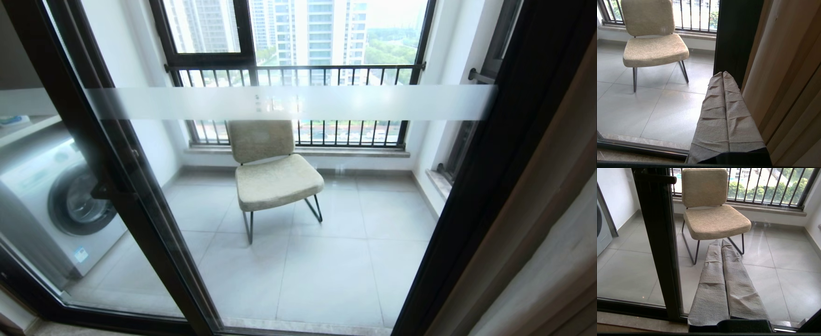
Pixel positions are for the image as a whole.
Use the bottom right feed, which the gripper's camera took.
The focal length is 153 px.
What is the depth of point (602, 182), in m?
1.560
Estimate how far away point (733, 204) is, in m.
2.114
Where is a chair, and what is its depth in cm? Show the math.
Location: (711, 212)
Opposite edges: (683, 216), (744, 215)
Apparent span = √((744 − 683)² + (216 − 215)²) = 61 px
Physical span ≈ 65.4 cm
Depth = focal length × physical span / apparent span = 153 × 65.4 / 61 = 164.0 cm
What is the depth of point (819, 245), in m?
1.849
